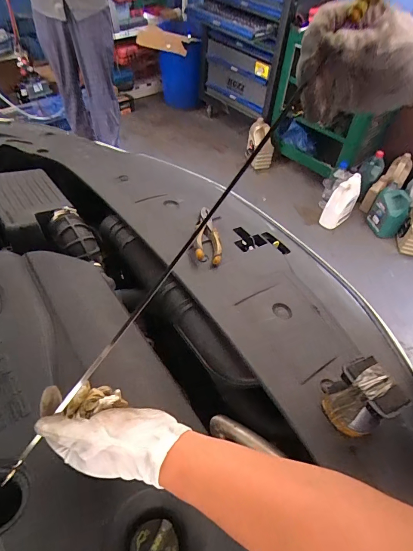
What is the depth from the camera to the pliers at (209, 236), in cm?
77.4
